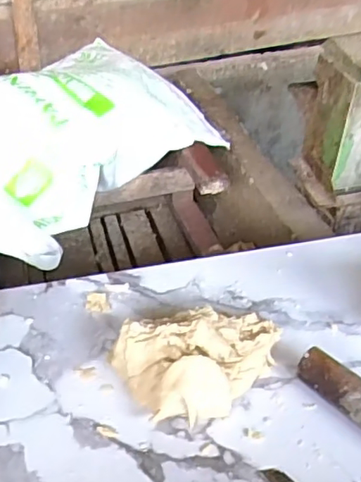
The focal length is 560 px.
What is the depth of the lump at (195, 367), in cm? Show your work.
Edges: (109, 362), (274, 362)
True size ~ 15.2 cm
Size in pixels = 274 - 109 = 165 px
Distance from the camera = focal length * true size / size in pixels = 560 * 15.2 / 165 = 51.6 cm
